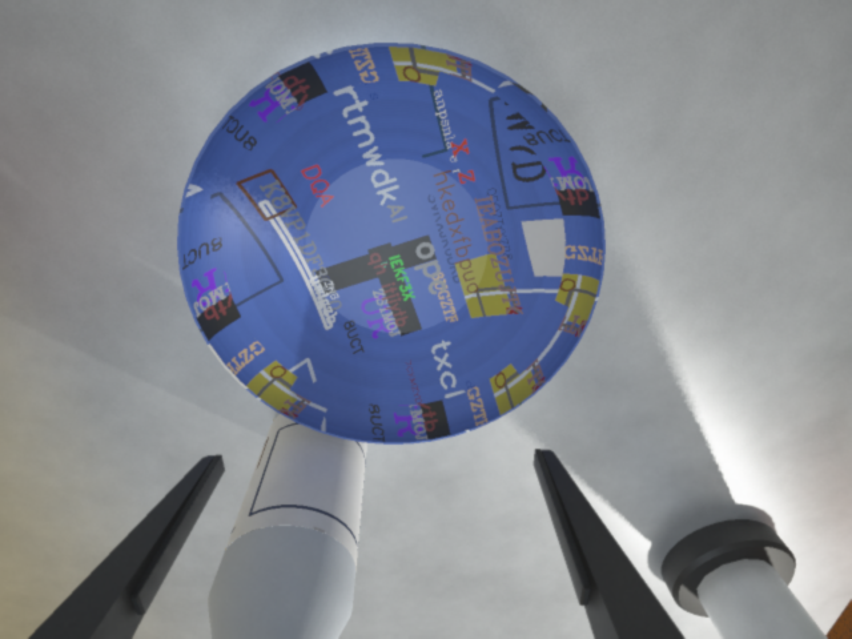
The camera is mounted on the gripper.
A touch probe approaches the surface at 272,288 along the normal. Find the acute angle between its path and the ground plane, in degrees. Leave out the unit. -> 55
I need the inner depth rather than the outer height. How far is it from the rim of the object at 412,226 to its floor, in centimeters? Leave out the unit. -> 3.8
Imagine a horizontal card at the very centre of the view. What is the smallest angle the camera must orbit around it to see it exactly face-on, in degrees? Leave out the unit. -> 28
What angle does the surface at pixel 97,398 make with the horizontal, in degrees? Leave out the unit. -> 0
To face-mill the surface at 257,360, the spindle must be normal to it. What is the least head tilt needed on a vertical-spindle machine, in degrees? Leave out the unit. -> 51
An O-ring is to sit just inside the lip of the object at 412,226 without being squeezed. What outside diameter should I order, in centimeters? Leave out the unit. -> 16.9
